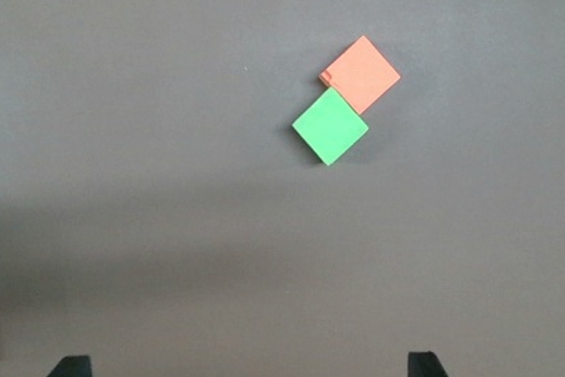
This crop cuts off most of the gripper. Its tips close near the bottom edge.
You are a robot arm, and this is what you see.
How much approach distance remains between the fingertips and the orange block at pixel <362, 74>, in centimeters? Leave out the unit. 40.7
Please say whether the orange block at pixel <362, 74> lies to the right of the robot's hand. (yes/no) Yes.
